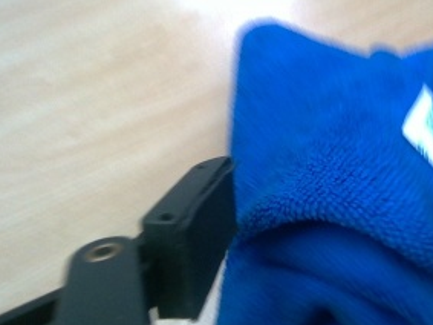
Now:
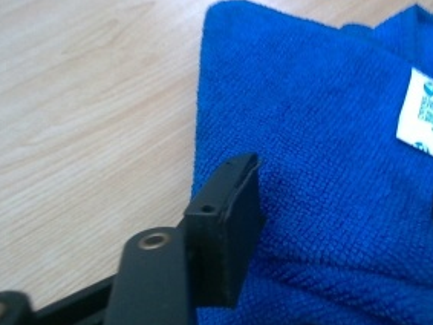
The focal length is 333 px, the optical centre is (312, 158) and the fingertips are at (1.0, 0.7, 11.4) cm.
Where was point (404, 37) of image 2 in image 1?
[425, 67]
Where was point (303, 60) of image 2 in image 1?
[327, 77]
